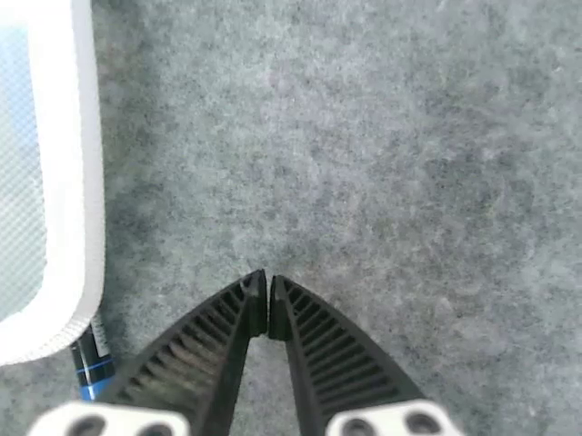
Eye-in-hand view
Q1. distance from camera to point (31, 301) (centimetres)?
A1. Roughly 13.6 centimetres.

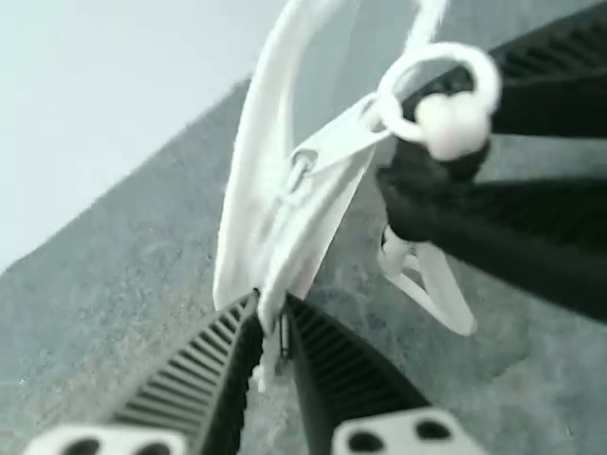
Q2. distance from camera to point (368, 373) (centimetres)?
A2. Roughly 9.1 centimetres.

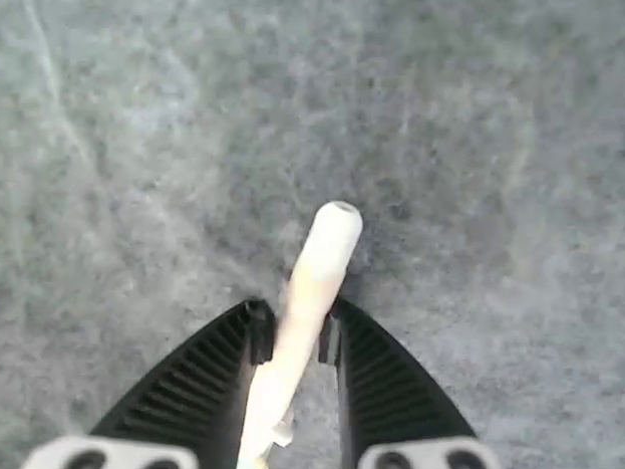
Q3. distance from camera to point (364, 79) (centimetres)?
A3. Roughly 10.5 centimetres.

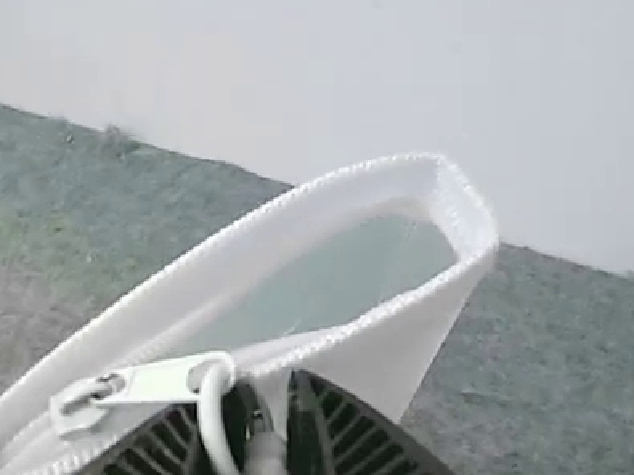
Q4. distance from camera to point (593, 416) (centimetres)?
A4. Roughly 38.3 centimetres.

